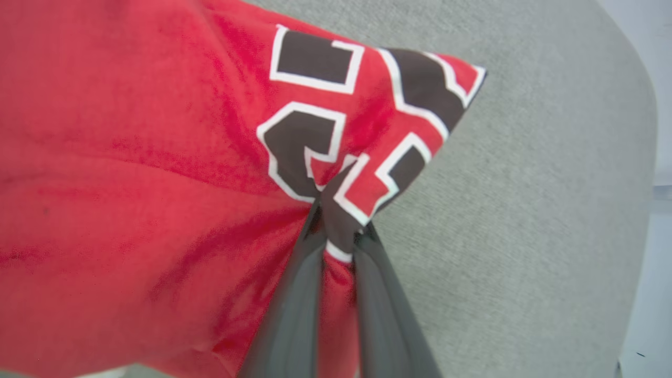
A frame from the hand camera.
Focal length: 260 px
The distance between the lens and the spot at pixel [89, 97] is nine centimetres.
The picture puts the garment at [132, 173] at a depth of nine centimetres.
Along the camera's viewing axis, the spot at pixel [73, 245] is nine centimetres out.
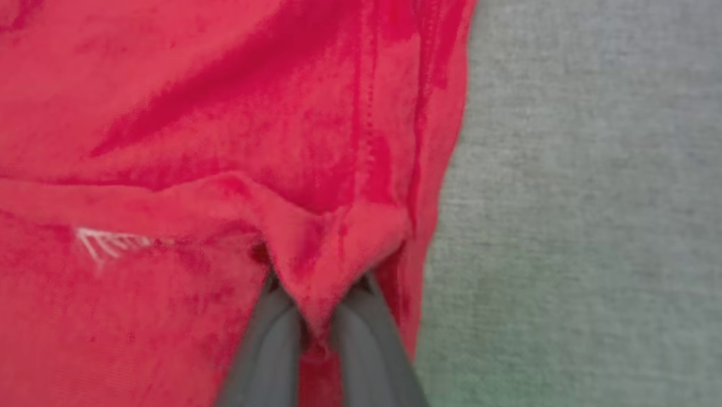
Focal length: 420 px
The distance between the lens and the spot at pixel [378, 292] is eight centimetres.
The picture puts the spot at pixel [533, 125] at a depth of eleven centimetres.
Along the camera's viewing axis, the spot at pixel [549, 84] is twelve centimetres out.
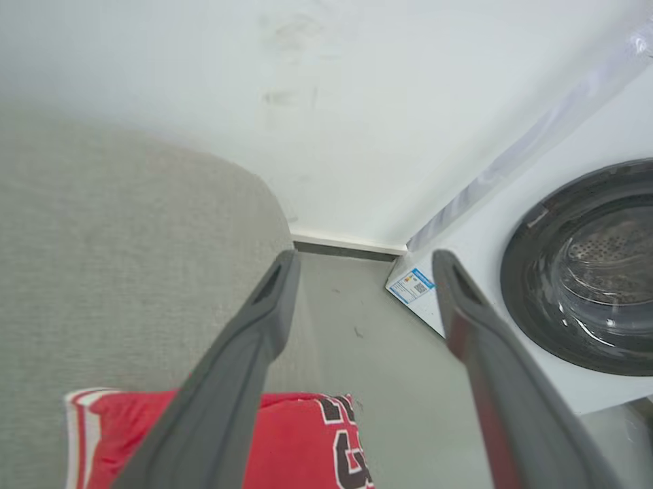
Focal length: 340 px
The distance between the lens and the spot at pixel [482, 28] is forty-nine centimetres.
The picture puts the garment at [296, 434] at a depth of twenty-four centimetres.
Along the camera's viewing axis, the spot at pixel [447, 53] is fifty-one centimetres out.
